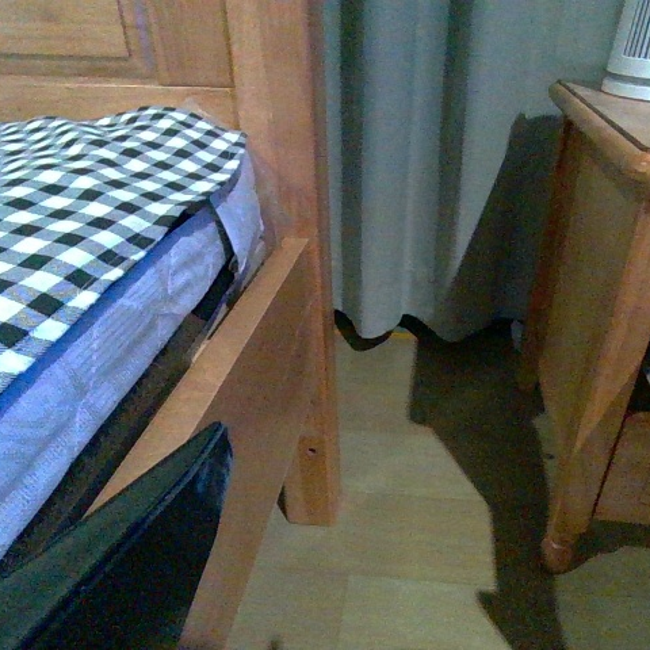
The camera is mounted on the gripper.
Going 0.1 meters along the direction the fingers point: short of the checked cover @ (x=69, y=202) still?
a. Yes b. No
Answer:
a
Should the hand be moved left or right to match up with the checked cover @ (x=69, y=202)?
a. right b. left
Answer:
b
